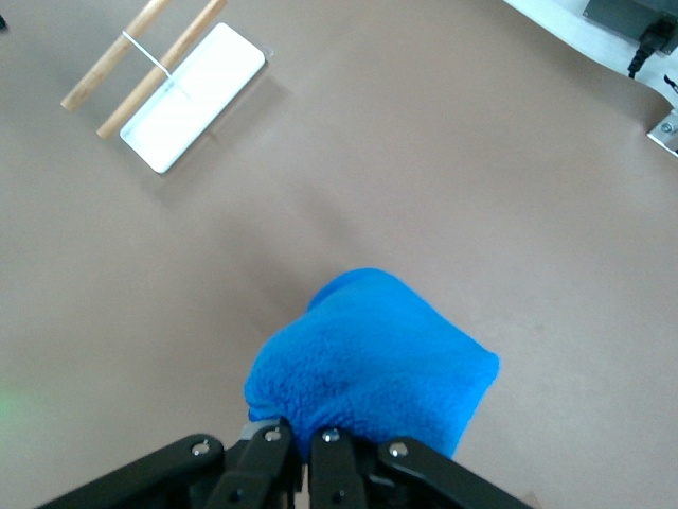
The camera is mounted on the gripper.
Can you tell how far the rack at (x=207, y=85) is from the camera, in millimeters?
I'd estimate 617 millimeters.
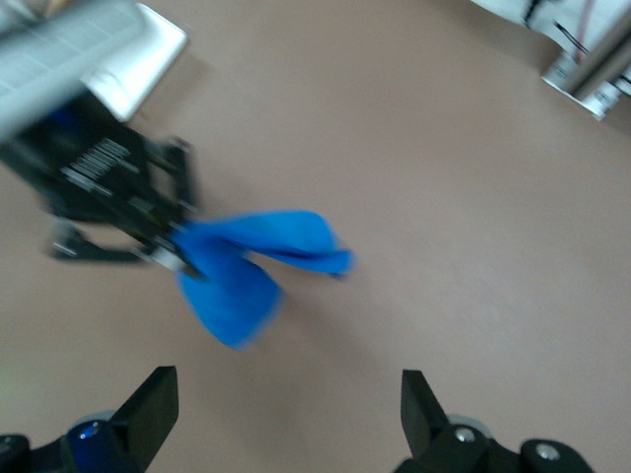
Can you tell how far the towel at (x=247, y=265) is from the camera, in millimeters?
I'd estimate 384 millimeters.
